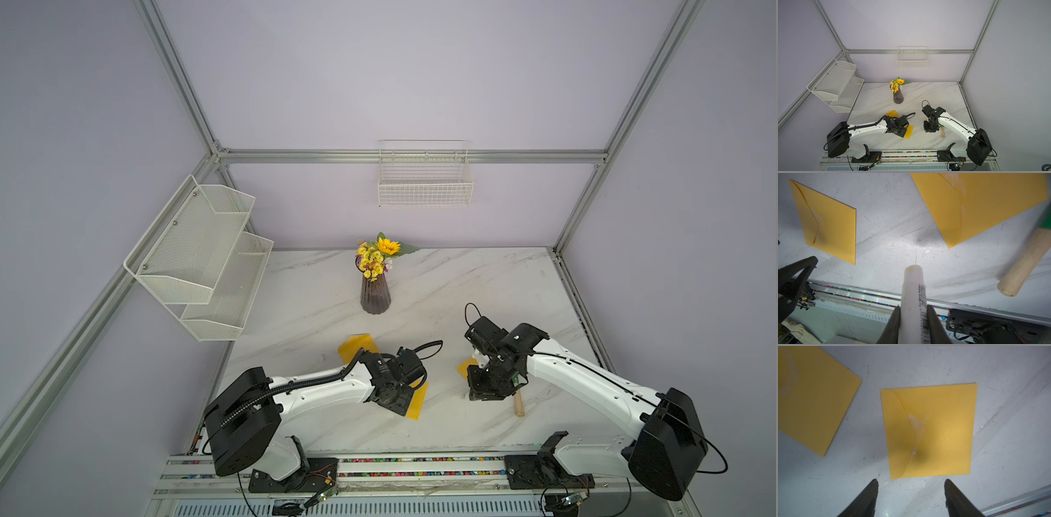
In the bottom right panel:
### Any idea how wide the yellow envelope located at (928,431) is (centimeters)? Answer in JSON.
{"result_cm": 11.0}

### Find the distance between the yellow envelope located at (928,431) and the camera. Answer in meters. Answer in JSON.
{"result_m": 0.121}

